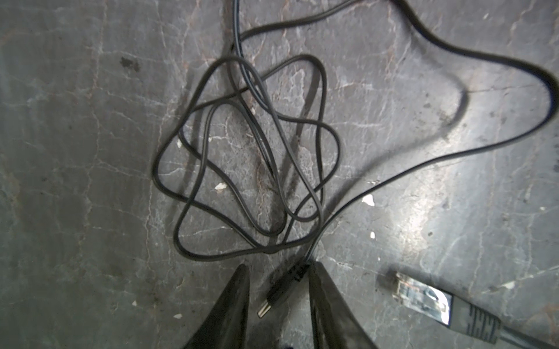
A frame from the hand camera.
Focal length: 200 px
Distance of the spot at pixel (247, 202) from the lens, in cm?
about 9 centimeters
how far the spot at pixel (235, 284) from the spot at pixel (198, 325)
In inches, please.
about 2 inches
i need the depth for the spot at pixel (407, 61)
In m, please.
about 0.08 meters
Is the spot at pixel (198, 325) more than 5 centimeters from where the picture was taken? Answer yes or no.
yes
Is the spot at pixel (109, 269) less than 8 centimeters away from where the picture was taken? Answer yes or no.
no
